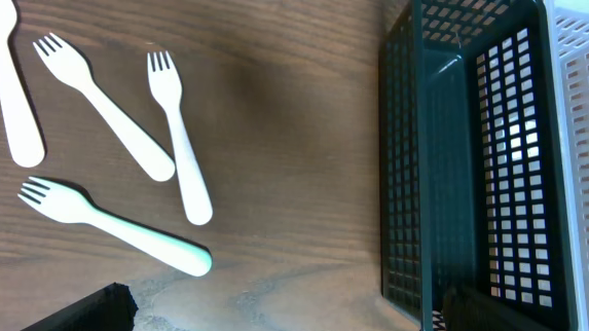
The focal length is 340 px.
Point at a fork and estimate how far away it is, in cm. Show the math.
Pixel: (67, 63)
Edges: (42, 39), (172, 175)
Apparent size = √((172 - 42)² + (175 - 39)²) = 188 px
Physical size ≈ 15.7 cm
Depth = focal length × physical size / apparent size = 340 × 15.7 / 188 = 28.4 cm
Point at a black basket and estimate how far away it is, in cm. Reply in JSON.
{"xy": [475, 226], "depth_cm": 33.0}
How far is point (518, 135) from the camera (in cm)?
29.3
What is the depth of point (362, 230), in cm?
31.1
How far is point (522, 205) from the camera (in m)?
0.286
